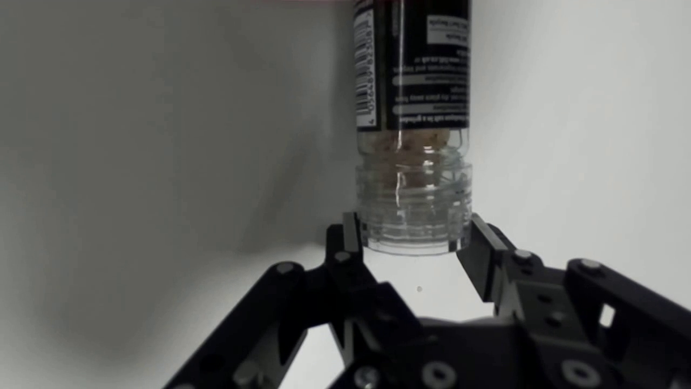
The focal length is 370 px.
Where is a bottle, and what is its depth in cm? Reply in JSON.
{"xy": [413, 65], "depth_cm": 11.9}
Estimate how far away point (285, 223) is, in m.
0.151
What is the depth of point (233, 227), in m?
0.143
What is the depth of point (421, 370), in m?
0.072
